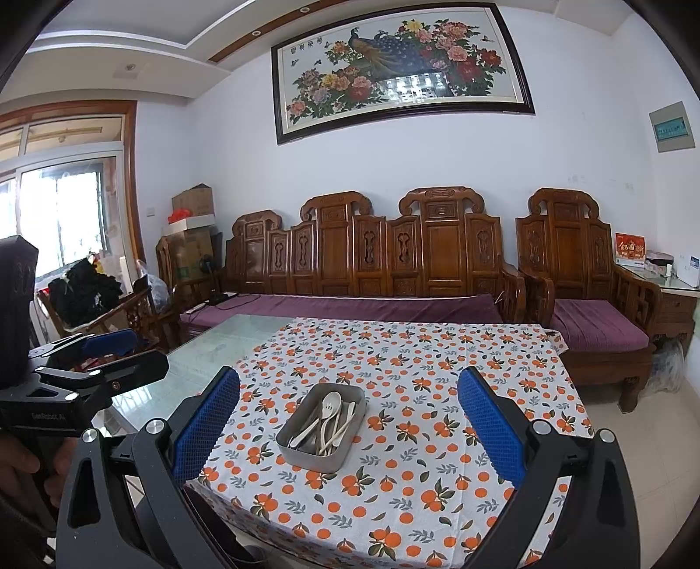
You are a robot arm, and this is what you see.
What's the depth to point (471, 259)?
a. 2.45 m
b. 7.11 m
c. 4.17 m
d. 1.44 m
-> d
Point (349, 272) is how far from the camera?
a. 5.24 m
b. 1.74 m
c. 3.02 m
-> b
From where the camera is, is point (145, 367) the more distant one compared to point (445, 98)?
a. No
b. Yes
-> a
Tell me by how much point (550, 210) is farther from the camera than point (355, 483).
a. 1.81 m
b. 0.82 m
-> b
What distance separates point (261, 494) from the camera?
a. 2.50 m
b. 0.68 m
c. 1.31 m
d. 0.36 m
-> d
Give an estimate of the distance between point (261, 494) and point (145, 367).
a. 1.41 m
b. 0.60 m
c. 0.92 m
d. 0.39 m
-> d
